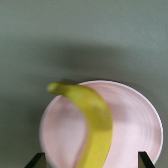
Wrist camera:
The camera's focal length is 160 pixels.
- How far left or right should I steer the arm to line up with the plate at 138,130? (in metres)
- Right 0.072 m
